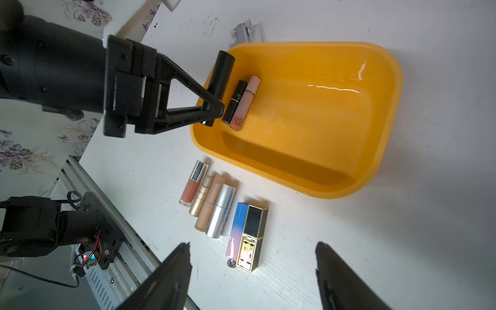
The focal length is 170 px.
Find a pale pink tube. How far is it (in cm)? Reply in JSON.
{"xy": [245, 102], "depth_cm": 29.1}
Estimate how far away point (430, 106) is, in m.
0.201
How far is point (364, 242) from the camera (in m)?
0.194
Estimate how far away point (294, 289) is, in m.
0.211
